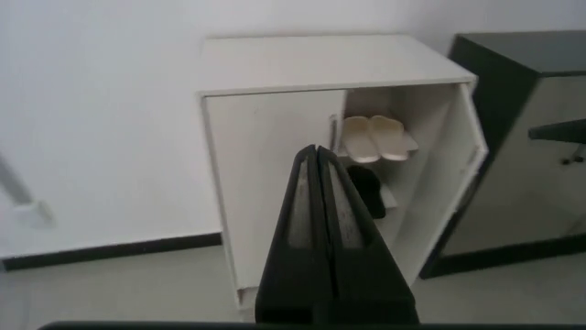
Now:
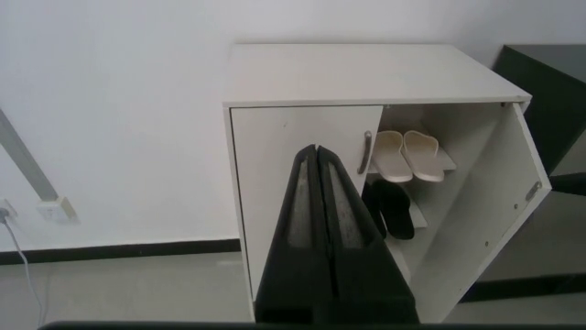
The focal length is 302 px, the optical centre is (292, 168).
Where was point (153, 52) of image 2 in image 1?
[126, 50]
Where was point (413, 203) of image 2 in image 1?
[384, 186]
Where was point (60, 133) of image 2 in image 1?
[34, 134]
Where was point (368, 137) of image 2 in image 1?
[334, 121]
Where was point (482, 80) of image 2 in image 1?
[435, 64]
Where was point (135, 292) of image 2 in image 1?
[120, 291]
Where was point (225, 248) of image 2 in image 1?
[209, 242]
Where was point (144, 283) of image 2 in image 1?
[128, 282]
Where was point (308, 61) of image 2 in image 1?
[276, 53]
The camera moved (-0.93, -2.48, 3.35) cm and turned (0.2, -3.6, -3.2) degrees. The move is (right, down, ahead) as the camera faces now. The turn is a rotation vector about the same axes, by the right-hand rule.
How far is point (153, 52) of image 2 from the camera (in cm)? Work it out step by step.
Same point in image 1: (126, 50)
Lens distortion: small
Corrected for the turn = (126, 50) rotated by (-0.2, 3.6, 3.2) degrees = (157, 47)
Disparity in y = 47 - 52 = -5 px, too small to triangulate
Depth ~ 56.0 cm
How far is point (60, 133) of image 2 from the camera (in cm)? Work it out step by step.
Same point in image 1: (34, 134)
Lens distortion: small
Corrected for the turn = (34, 134) rotated by (-0.2, 3.6, 3.2) degrees = (67, 124)
Disparity in y = 124 - 133 = -9 px, too small to triangulate
Depth ~ 64.4 cm
